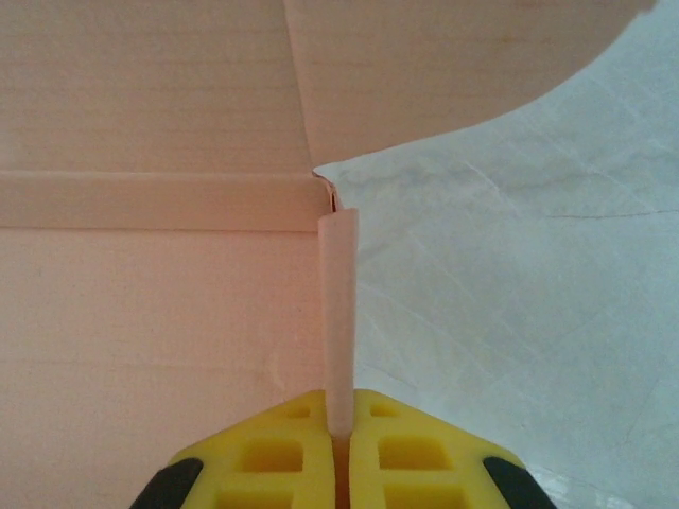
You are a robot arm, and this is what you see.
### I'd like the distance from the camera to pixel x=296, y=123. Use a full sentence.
In this image, the depth of pixel x=296, y=123 is roughly 0.103 metres.

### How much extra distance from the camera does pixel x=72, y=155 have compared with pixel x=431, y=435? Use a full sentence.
Subtracting the depth of pixel x=431, y=435 from that of pixel x=72, y=155 gives 0.039 metres.

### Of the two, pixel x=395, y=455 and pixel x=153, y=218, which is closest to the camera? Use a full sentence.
From the camera's viewpoint, the closer of pixel x=395, y=455 and pixel x=153, y=218 is pixel x=395, y=455.

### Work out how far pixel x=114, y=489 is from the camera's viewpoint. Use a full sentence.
As far as I can tell, pixel x=114, y=489 is 0.114 metres from the camera.

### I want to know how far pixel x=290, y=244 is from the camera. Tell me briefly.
The picture puts pixel x=290, y=244 at a depth of 0.111 metres.

